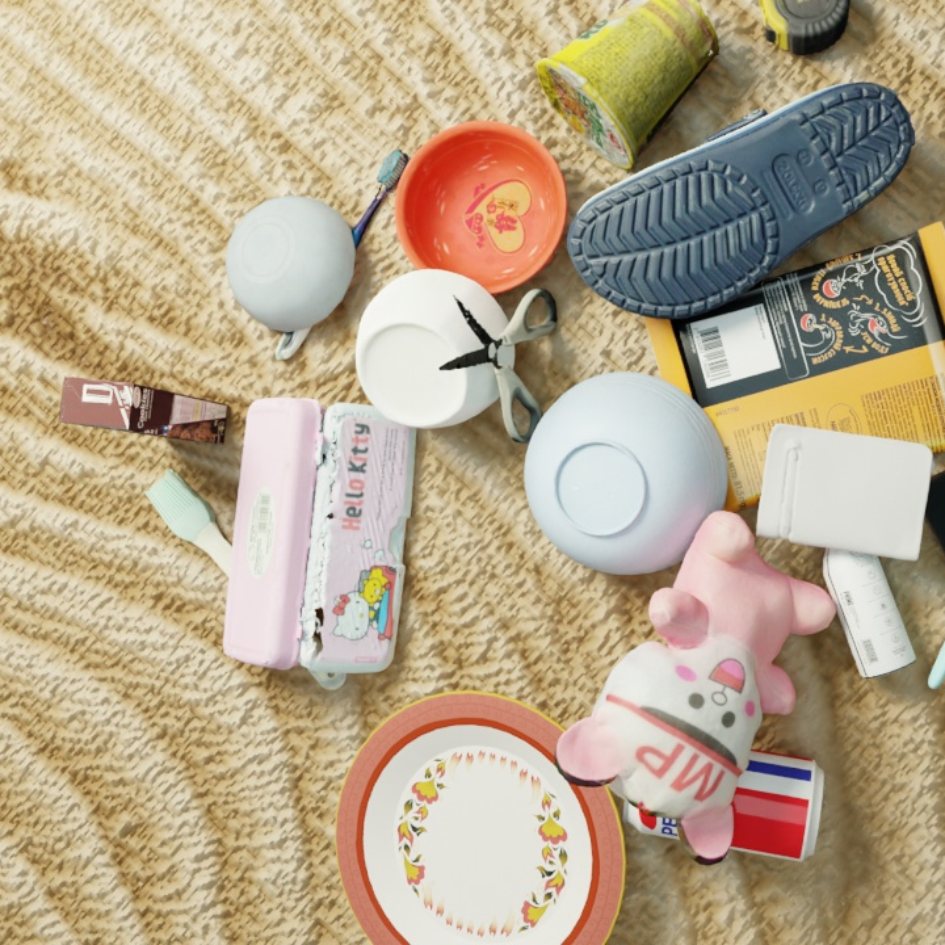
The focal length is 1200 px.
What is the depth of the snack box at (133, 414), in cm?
88.0
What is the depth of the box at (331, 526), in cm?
91.0
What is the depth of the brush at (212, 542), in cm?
93.4
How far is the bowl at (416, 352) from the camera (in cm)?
86.8
